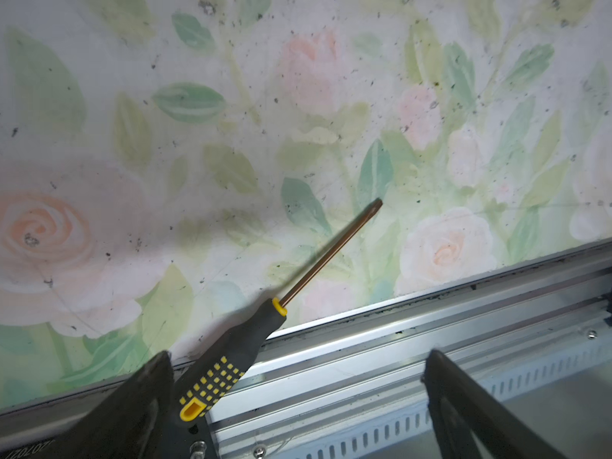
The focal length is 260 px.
<question>Quick one: depth of the screwdriver @ [260, 330]? No need to be exact.</question>
<answer>17 centimeters.</answer>
<question>When you look at this photo, can you tell me which of the two, the point at [293, 90] or the point at [171, 412], is positioned farther away from the camera that took it?</question>
<answer>The point at [171, 412].</answer>
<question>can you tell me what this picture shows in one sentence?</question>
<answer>a black and yellow screwdriver lies across a metal rail and a surface with a faded floral pattern, with two dark blurry gripper fingers at the bottom.</answer>
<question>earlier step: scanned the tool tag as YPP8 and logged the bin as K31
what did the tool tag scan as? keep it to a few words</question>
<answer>YPP8</answer>
<question>is the point at [365, 300] nearer to camera compared to the point at [87, 41]
Answer yes or no.</question>
<answer>No.</answer>
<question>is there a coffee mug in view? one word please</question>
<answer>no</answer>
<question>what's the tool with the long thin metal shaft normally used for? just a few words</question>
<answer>turning screws</answer>
